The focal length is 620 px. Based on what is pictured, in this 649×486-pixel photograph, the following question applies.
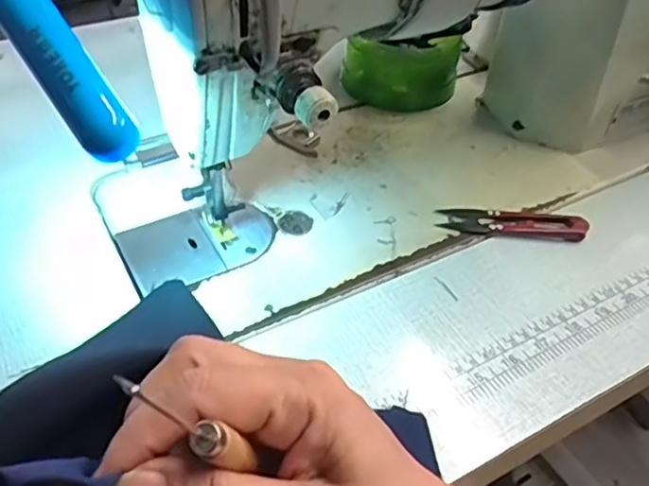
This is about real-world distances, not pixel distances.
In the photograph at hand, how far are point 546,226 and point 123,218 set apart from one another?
0.29m

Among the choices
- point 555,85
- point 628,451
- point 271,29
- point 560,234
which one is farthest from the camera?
point 628,451

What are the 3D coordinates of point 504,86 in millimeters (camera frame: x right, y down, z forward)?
(146, -127, 504)

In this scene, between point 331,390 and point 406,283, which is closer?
point 331,390

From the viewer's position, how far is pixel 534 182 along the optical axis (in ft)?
1.58

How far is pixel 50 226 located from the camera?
41.4 centimetres

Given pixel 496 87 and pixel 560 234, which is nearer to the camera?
pixel 560 234

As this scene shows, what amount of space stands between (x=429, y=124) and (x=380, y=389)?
26.2 centimetres

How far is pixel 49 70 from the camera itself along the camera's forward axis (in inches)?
9.56

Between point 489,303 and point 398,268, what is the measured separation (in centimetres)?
6.1

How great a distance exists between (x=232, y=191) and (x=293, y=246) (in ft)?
0.23

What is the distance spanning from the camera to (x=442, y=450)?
1.026 ft

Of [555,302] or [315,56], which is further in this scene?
[555,302]

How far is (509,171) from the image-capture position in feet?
1.58

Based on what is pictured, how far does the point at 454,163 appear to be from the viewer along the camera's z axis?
0.49 m

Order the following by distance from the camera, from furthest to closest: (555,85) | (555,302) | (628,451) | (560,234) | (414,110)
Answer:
(628,451) > (414,110) > (555,85) > (560,234) > (555,302)

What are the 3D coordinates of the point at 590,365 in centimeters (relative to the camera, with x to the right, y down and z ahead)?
(15.4, 7.1, 35.9)

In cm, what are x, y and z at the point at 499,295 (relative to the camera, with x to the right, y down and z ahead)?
(11.0, 3.3, 39.2)

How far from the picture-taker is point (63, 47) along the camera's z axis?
0.25 meters

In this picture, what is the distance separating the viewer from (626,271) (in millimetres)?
410

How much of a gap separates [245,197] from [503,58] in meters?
0.23

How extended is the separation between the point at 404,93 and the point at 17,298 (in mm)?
331

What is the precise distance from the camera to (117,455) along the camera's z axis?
7.16 inches
